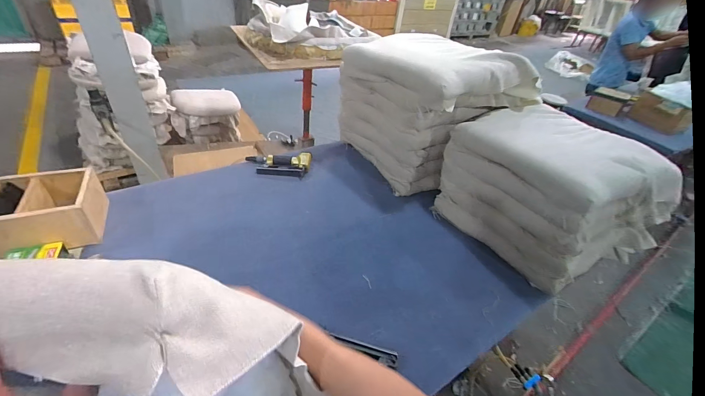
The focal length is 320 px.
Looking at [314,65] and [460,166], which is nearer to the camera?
[460,166]

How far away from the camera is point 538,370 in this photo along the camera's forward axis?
4.676ft

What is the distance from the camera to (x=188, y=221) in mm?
989

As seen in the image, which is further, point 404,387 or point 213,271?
point 213,271

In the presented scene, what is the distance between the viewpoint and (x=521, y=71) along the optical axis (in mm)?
1002

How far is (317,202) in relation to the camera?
1.107 metres

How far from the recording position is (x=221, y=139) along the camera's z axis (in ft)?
7.822

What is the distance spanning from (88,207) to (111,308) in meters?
0.803

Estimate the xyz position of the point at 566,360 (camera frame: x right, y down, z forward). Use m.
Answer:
(0.973, 0.740, 1.470)

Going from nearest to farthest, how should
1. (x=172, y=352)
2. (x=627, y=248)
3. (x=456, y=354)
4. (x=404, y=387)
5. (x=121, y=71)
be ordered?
1. (x=172, y=352)
2. (x=404, y=387)
3. (x=456, y=354)
4. (x=627, y=248)
5. (x=121, y=71)

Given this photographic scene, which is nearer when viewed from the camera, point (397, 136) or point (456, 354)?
point (456, 354)

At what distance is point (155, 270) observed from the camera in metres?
0.261

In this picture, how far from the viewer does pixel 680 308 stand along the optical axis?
4.895 feet

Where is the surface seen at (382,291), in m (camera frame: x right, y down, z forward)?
(0.080, 0.250, 0.858)

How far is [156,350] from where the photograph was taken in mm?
243

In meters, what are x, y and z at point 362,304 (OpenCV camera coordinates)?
(0.025, 0.270, 0.817)

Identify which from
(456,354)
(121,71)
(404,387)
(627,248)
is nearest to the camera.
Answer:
(404,387)

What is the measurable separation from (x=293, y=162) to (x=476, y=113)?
689mm

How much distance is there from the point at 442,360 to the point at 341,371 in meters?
0.448

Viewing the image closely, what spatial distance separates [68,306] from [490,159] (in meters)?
0.960

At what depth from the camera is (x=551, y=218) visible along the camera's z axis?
820mm

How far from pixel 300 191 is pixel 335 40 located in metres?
0.823

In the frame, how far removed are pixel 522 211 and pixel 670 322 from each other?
1238 mm
